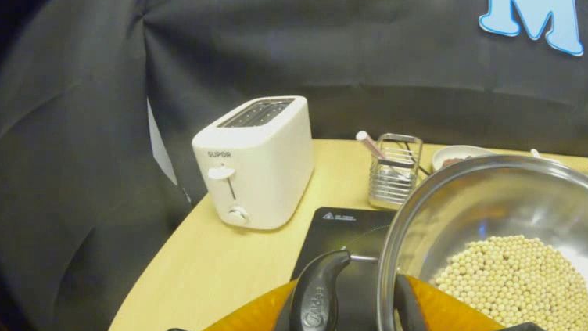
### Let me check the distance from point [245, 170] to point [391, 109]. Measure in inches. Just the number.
16.4

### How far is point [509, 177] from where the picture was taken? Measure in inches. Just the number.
6.7

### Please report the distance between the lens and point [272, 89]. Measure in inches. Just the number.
24.6

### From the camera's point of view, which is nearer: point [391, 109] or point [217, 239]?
point [217, 239]

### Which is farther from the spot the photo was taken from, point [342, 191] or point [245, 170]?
point [342, 191]

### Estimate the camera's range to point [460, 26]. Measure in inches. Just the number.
15.8

